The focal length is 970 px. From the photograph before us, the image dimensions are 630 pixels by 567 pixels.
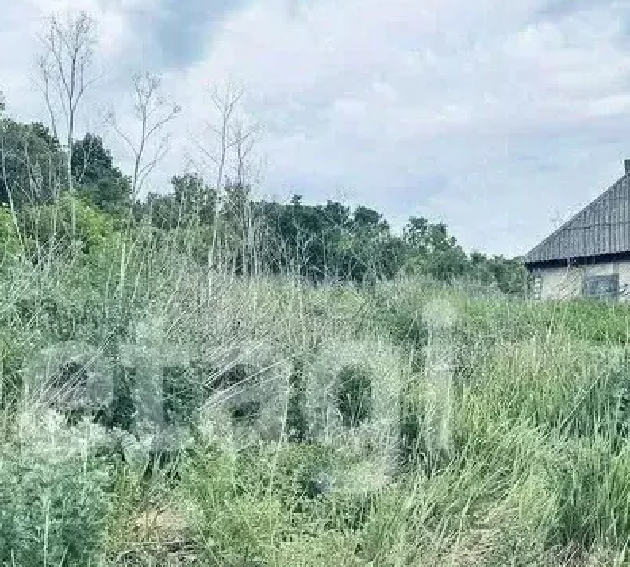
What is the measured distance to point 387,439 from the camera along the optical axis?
478cm

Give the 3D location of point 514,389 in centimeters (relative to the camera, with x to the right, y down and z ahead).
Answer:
(125, 67, 615)

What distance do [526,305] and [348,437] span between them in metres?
6.79

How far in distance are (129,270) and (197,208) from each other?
1459 millimetres

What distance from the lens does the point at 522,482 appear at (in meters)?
4.47

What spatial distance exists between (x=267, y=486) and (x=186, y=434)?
2.30 ft

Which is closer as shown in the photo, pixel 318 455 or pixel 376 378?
pixel 318 455

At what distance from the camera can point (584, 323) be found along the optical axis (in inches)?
429

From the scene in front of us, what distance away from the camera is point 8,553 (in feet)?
10.2

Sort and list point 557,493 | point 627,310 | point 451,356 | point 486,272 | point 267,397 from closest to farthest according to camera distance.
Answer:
point 557,493 < point 267,397 < point 451,356 < point 627,310 < point 486,272

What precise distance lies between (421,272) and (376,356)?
7879 millimetres

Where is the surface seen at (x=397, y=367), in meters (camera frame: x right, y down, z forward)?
(0.49, 0.51, 5.82)

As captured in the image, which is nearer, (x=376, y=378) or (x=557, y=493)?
(x=557, y=493)

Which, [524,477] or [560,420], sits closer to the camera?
[524,477]

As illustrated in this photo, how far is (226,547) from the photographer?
3.61m

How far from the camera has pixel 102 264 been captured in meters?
7.20

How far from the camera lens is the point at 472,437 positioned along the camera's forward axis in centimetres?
491

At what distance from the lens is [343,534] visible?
3.77 meters

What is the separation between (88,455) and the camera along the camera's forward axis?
366 cm

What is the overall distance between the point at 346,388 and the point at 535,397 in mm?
1171

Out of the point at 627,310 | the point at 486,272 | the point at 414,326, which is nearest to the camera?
the point at 414,326

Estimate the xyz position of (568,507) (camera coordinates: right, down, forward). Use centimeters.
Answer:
(113, 100, 435)

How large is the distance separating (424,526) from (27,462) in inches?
64.1
